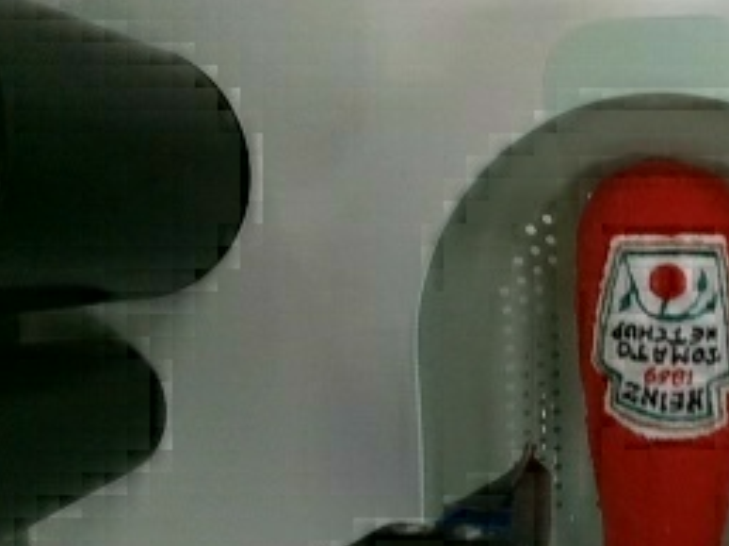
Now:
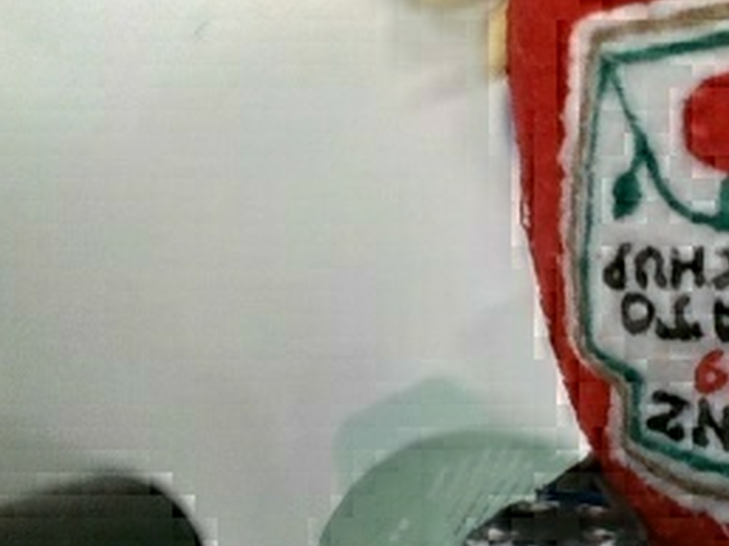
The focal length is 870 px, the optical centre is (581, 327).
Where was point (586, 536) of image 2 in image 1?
on the gripper
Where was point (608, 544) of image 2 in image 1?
on the gripper
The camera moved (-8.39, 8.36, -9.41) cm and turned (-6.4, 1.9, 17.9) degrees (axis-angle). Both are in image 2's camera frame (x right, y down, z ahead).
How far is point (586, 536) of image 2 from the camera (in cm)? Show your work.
Match in image 1: it moves with the camera, so can't triangulate
Estimated depth ≈ 13.0 cm
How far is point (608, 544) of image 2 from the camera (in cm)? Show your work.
Match in image 1: it moves with the camera, so can't triangulate
Estimated depth ≈ 11.9 cm
